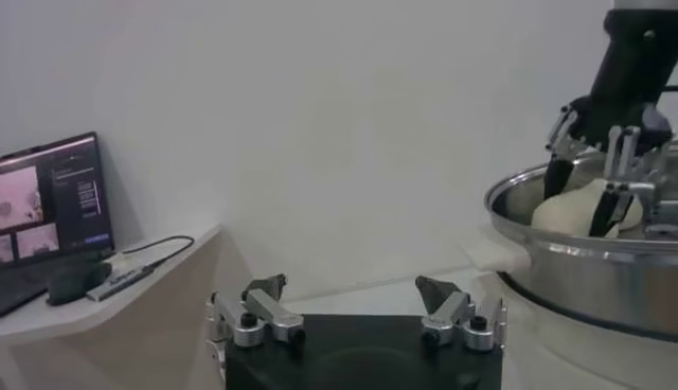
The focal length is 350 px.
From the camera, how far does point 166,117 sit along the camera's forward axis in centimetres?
70.5

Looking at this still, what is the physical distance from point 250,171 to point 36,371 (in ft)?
2.703

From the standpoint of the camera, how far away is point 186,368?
2.735 feet

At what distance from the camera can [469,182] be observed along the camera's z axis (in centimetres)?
65.1

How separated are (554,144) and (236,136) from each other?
0.549m

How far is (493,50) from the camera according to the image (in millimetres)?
600

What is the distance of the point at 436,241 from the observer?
2.235 feet

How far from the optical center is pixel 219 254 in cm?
75.0

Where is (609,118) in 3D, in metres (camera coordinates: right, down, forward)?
(0.238, -0.069, 0.305)

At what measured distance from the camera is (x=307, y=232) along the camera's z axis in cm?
71.4

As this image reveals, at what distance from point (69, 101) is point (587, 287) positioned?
3.052 ft

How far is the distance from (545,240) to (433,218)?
0.389 m

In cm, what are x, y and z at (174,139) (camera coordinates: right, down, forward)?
(-34.1, -11.7, 71.2)

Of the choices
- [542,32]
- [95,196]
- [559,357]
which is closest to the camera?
[559,357]

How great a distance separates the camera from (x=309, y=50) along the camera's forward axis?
0.645 meters

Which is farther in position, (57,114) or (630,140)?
(57,114)

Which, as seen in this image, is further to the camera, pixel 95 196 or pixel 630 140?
pixel 95 196

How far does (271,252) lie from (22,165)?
57.4cm

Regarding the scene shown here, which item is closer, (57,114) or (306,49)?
(306,49)

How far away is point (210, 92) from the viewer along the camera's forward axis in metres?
0.685

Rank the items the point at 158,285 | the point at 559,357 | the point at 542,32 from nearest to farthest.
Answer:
the point at 559,357, the point at 542,32, the point at 158,285

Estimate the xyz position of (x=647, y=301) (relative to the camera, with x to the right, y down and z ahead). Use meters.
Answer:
(0.212, 0.072, 0.238)

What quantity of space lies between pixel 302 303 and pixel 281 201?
0.214m
